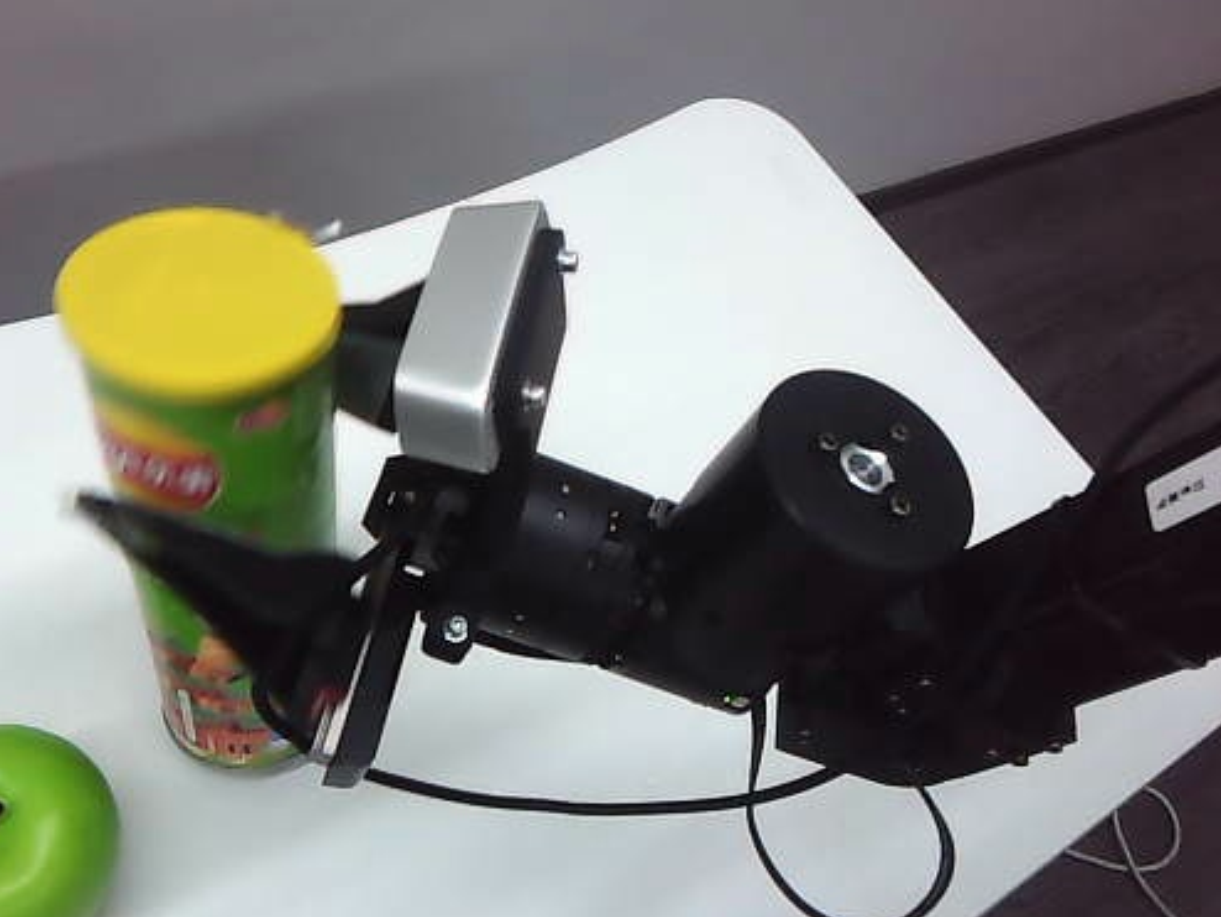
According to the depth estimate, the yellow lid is 11.0 in from the camera.
